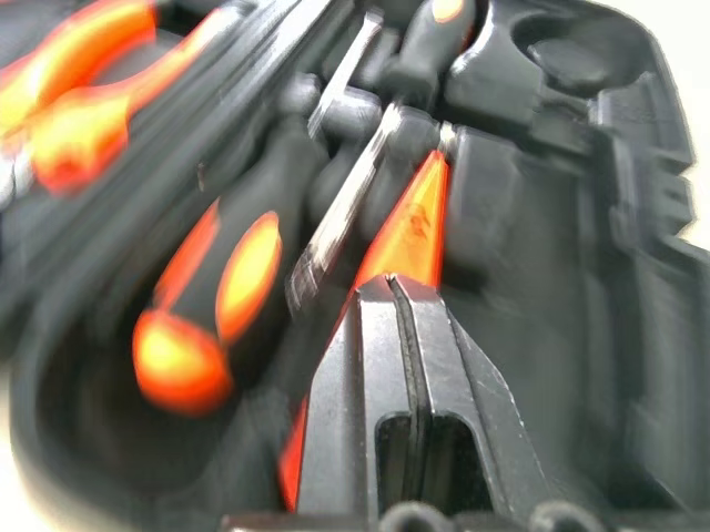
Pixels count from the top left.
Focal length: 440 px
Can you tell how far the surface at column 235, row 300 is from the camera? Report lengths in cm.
I'd say 9.7 centimetres.
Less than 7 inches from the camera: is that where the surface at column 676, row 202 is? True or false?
True.
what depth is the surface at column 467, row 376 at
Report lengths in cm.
About 6.4 centimetres from the camera.
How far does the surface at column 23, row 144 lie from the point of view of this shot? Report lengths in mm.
Around 115 millimetres.
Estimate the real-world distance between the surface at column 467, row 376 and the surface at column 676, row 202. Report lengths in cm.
Estimated: 10.5 centimetres.
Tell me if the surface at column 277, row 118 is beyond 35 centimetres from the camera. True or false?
False.
